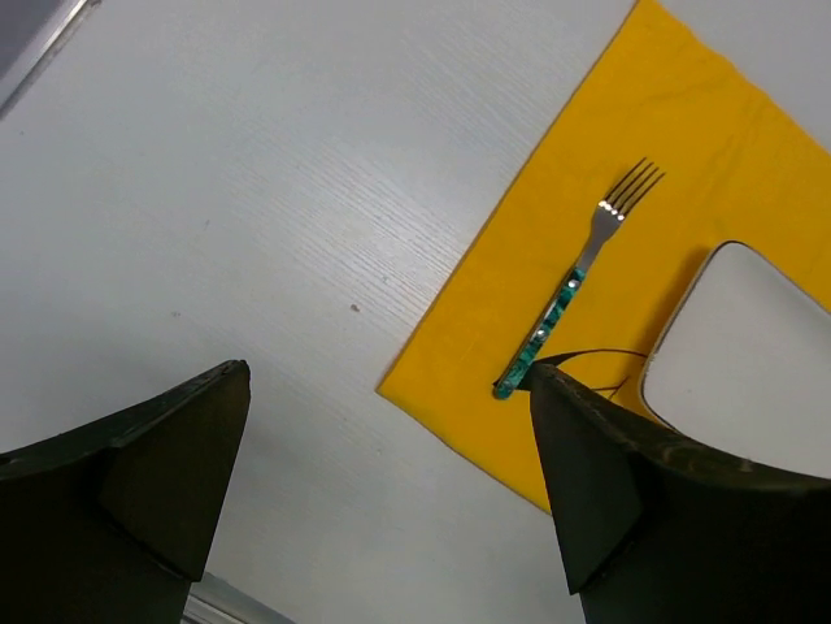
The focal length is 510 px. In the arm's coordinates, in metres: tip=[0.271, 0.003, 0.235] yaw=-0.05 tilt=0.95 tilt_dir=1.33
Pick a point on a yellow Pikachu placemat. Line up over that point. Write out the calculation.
Yellow Pikachu placemat: pixel (748, 178)
Spot straight below the gripper: (322, 351)
Error right in the picture ≈ 0.352 m
Error up in the picture ≈ 0.144 m
Picture right, in the arm's axes = (cos(yaw), sin(yaw)) = (cos(-0.05), sin(-0.05)) = (0.999, -0.050)
Picture up, in the arm's axes = (-sin(yaw), cos(yaw)) = (0.050, 0.999)
Move = error right · picture right + error up · picture up = 0.352 · (0.999, -0.050) + 0.144 · (0.050, 0.999) = (0.359, 0.126) m
Goal = tip + move = (0.271, 0.003) + (0.359, 0.126) = (0.630, 0.129) m
Length of the move = √(0.359² + 0.126²) = 0.380 m
Lined up already (within 0.02 m)? 0.380 ≥ 0.02, so no
